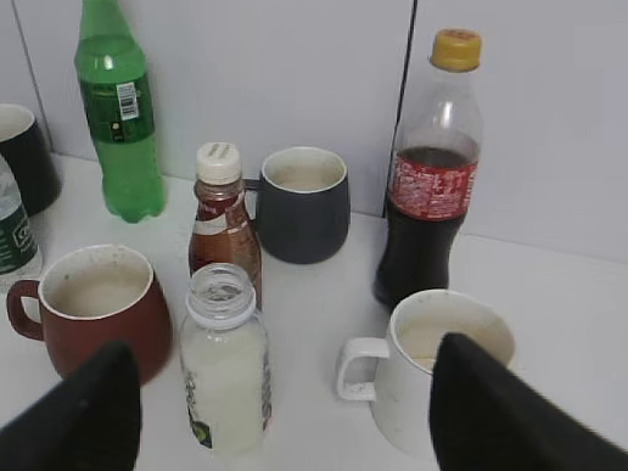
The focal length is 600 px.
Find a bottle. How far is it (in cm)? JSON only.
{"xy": [110, 57], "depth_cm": 48.7}
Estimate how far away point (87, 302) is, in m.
0.451
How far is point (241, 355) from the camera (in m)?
0.342
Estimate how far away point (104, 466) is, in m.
0.099
